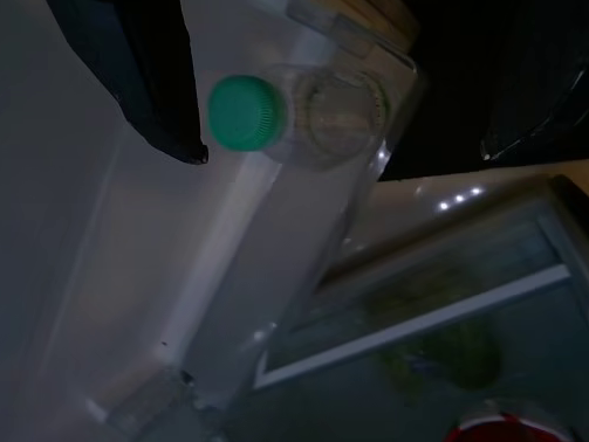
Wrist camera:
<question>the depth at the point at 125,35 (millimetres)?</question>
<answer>71</answer>
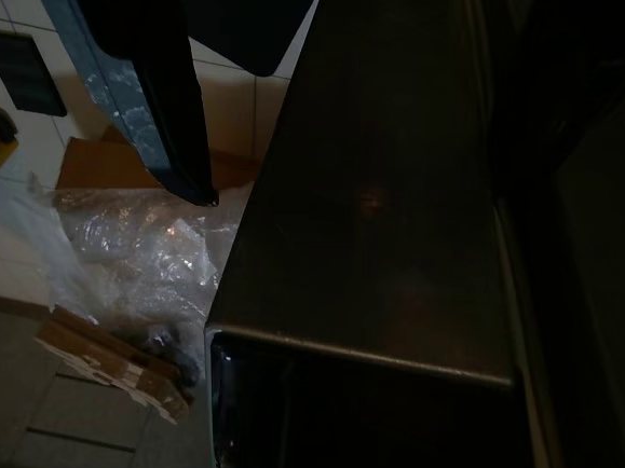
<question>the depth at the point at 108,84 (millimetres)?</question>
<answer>69</answer>
